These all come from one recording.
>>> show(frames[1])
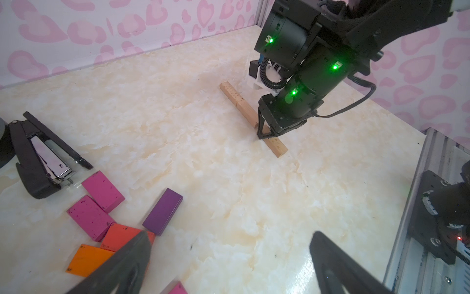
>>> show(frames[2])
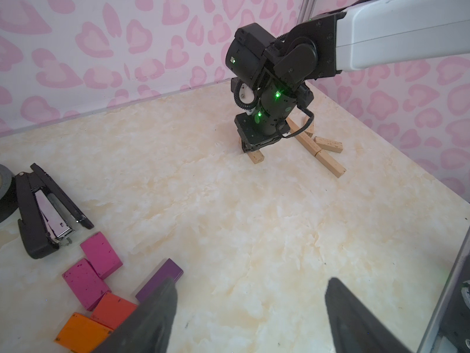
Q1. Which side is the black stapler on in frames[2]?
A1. Left.

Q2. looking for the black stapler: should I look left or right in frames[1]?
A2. Left.

